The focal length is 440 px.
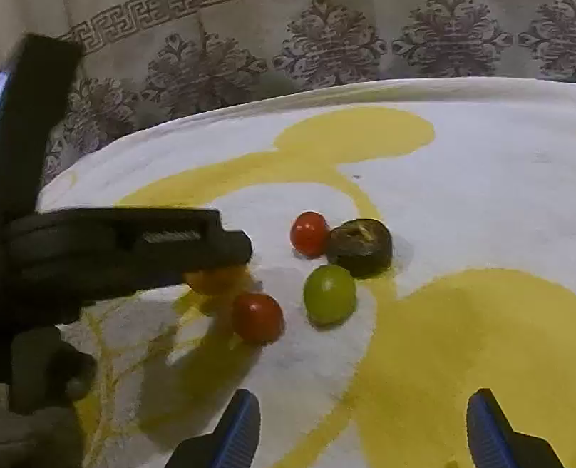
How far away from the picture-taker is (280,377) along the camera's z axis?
8.23 inches

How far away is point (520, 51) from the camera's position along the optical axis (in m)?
0.46

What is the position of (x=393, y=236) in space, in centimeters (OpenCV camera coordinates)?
(6.6, 0.1, 26.8)

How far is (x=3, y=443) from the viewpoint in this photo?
110 mm

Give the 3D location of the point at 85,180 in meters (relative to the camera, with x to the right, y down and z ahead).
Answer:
(-0.244, -0.068, 0.483)

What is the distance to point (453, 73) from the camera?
19.50 inches

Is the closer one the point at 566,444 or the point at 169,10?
the point at 566,444

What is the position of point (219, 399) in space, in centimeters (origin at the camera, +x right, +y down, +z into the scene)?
(-3.6, 8.1, 20.8)

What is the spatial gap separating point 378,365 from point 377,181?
0.16m

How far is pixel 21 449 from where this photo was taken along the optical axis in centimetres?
11.4

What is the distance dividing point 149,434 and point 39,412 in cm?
8.8

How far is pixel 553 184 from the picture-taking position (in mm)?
260

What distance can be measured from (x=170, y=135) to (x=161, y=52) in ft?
0.50

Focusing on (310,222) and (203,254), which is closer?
(203,254)

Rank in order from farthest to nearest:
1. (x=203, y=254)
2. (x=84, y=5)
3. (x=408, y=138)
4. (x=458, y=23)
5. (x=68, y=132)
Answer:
(x=68, y=132) > (x=84, y=5) > (x=458, y=23) > (x=408, y=138) > (x=203, y=254)

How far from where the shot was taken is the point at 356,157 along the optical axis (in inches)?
14.01

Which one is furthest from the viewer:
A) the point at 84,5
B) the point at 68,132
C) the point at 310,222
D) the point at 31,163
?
the point at 68,132

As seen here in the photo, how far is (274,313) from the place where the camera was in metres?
0.22

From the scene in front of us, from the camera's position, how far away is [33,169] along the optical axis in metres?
0.13

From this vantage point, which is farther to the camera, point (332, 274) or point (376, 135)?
point (376, 135)

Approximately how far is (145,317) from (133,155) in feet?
0.89

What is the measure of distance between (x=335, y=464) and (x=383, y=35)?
0.48m

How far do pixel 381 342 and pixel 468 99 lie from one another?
0.31 metres
